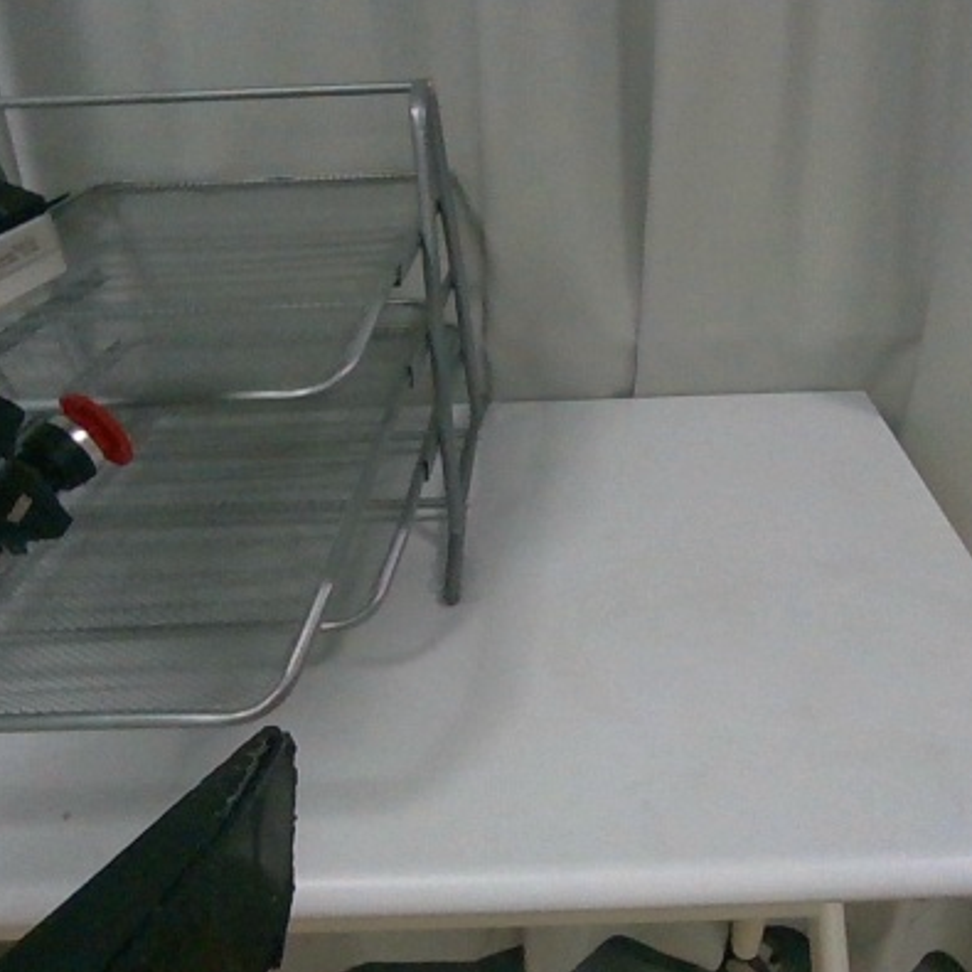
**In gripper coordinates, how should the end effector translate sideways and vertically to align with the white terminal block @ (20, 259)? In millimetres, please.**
204 millimetres left, 25 millimetres down

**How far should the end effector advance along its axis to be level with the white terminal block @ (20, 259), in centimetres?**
Roughly 26.3 centimetres

